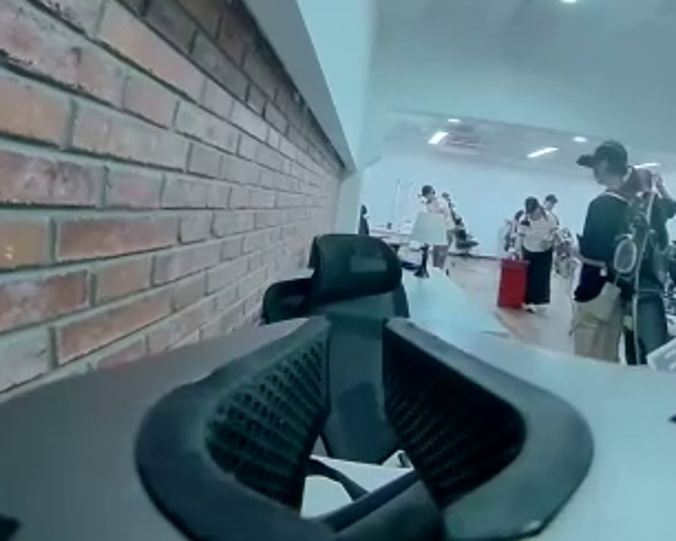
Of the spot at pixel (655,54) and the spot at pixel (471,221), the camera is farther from the spot at pixel (471,221).
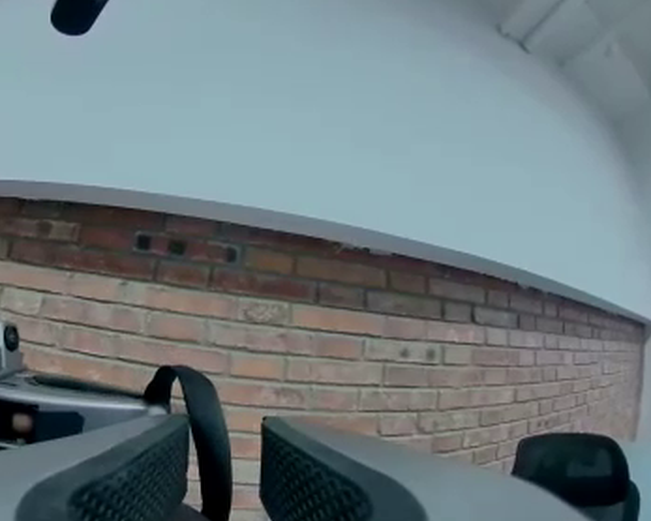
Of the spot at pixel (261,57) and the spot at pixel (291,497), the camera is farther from the spot at pixel (261,57).
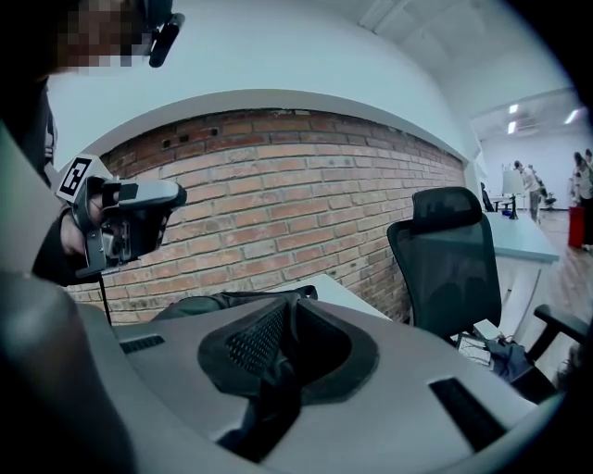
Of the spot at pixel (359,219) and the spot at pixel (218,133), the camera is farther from the spot at pixel (359,219).
